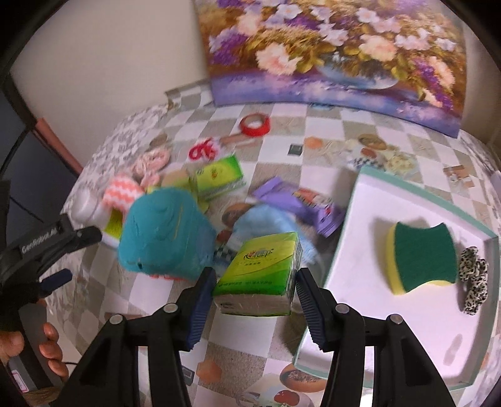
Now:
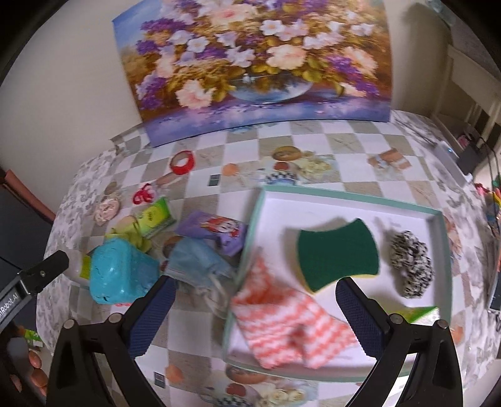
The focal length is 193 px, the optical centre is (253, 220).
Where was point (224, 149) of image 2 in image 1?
[306, 121]
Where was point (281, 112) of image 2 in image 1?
[364, 101]
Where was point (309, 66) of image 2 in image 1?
[397, 63]
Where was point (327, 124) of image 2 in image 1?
[406, 124]
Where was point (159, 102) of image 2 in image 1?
[234, 59]
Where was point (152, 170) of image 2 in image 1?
[214, 128]
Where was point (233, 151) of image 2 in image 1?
[315, 126]
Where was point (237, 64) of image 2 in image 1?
[329, 41]
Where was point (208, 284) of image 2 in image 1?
hidden
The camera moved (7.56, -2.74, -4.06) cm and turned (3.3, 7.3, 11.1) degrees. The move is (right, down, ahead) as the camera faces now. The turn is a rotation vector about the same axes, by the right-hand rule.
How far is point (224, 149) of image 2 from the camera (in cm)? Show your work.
Same point in image 1: (306, 121)
Lens distortion: too large to triangulate
Depth ≈ 35.6 cm
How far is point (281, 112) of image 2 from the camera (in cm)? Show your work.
Same point in image 1: (364, 101)
Lens distortion: too large to triangulate
Depth ≈ 35.4 cm
